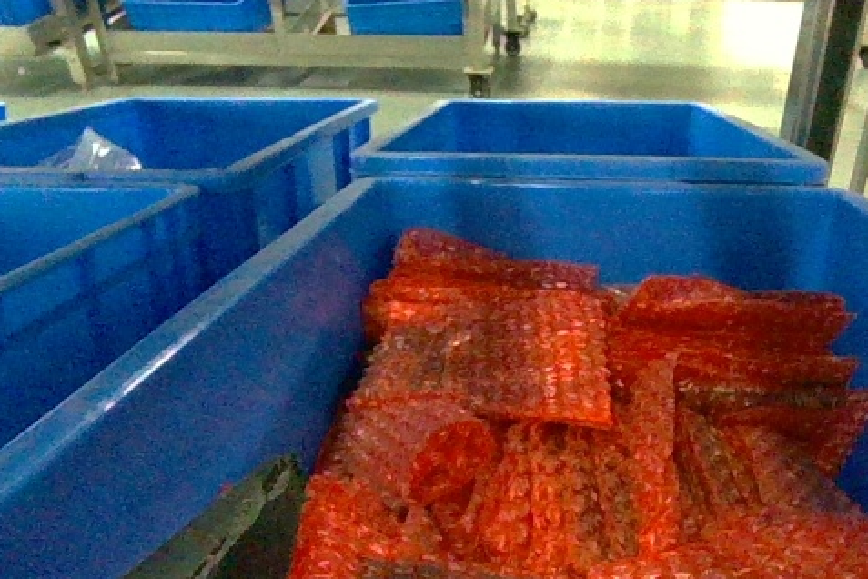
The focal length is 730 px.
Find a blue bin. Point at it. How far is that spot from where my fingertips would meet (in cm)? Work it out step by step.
Where the fingertips would meet: at (591, 477), depth ≈ 10.1 cm
Blue bin: at (470, 137), depth ≈ 94.9 cm
Forward = object depth - fingertip depth = 94.9 - 10.1 = 84.8 cm
Right of the fingertips ≈ -8.1 cm
Down from the fingertips ≈ -25.0 cm
Straight-line distance = sqrt(forward^2 + right^2 + down^2) = sqrt(84.8^2 + (-8.1)^2 + (-25.0)^2) = 88.8 cm
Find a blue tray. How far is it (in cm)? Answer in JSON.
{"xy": [171, 423], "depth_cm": 25.3}
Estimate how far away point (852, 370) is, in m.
0.425
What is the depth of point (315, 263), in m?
0.392
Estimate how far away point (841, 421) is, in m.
0.405
